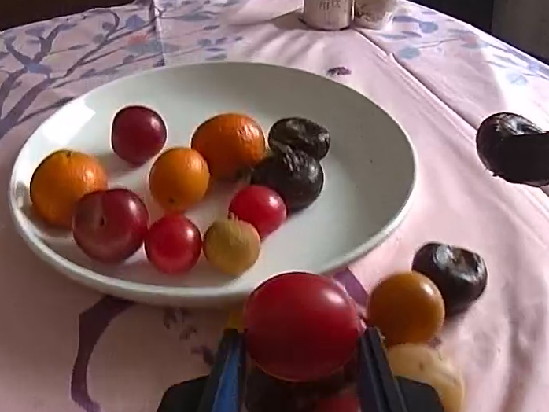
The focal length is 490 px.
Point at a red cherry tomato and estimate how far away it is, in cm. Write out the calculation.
Position in the image: (303, 326)
Edges: (245, 326), (362, 326)
Size in pixels = 362 - 245 = 117 px
True size ≈ 3.0 cm
Depth = focal length · true size / size in pixels = 490 · 3.0 / 117 = 12.6 cm
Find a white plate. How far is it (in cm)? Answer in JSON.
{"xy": [369, 167], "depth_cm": 32.7}
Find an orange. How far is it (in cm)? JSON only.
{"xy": [68, 174], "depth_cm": 24.6}
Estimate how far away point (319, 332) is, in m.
0.115
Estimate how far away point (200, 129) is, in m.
0.293
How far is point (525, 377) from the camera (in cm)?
21.4
